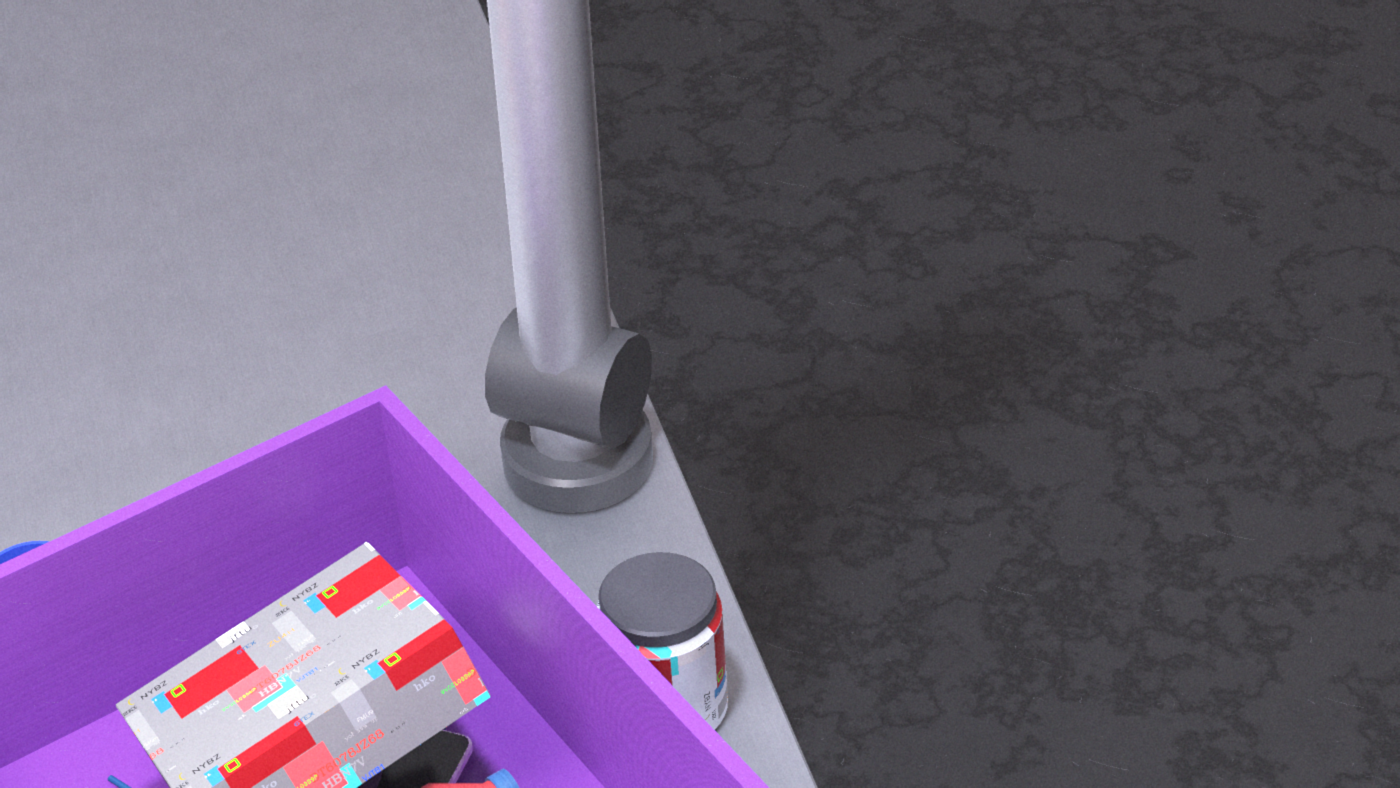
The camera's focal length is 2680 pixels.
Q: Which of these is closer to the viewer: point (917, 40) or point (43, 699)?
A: Point (43, 699)
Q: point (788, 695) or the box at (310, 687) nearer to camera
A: The box at (310, 687)
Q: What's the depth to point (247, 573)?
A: Around 1.95 m
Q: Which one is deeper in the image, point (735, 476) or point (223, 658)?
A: Point (735, 476)
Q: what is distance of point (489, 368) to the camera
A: Around 2.04 m
